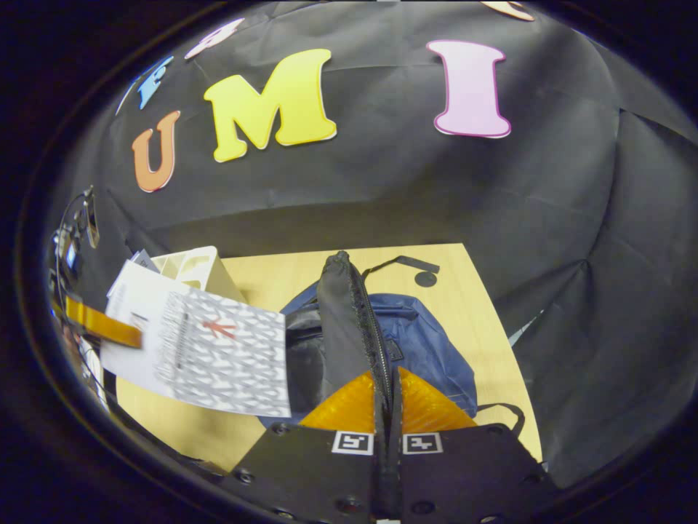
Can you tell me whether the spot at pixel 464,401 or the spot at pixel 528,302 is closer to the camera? the spot at pixel 464,401
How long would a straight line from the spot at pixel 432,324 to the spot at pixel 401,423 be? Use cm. 34.8 cm
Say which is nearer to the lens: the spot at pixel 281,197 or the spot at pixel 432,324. the spot at pixel 432,324
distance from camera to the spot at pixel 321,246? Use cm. 70.9 cm
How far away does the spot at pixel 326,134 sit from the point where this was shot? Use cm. 47.0 cm
